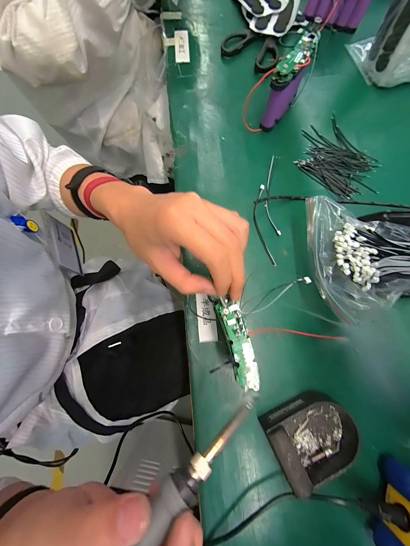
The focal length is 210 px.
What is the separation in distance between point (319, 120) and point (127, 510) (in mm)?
540

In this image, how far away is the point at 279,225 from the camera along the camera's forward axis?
330 millimetres

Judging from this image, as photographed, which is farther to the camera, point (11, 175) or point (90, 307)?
point (90, 307)

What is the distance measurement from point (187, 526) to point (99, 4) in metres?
0.639

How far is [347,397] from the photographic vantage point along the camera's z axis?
28.4cm

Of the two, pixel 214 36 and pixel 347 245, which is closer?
pixel 347 245

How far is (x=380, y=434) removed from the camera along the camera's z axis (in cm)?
26.9

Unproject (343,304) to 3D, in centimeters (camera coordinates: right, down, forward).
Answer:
(16.3, 3.7, 24.6)

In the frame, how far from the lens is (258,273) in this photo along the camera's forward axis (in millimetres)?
315

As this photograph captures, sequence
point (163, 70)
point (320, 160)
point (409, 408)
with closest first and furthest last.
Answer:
point (409, 408), point (320, 160), point (163, 70)

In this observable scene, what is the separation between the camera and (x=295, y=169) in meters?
0.350

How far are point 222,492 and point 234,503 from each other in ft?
0.058

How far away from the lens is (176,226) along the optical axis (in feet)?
0.504

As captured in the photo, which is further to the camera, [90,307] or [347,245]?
[90,307]

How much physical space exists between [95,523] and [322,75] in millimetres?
643

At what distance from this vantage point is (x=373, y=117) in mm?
404

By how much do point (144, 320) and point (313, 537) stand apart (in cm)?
39.6

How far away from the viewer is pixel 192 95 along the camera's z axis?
0.384 metres

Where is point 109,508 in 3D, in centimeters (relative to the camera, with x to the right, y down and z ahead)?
(-5.2, 12.8, 11.6)

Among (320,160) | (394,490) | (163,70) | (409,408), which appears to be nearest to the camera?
(394,490)

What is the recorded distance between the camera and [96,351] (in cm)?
36.5

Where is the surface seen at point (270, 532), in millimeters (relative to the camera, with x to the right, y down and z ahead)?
(87, 347, 282)

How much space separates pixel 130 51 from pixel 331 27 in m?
0.469
